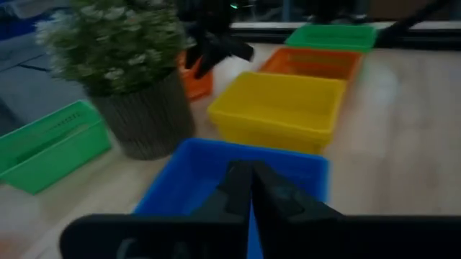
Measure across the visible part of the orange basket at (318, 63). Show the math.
True span ≈ 15.8 cm
Opposite edges: (271, 56), (359, 69)
Span in pixels = √((359 − 271)² + (69 − 56)²) = 89 px
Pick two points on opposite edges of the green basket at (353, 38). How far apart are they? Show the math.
True span ≈ 17.5 cm
Opposite edges: (287, 38), (375, 38)
Span in pixels = 375 − 287 = 88 px
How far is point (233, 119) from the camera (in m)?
0.295
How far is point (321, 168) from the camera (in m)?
0.219
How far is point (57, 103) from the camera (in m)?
1.992
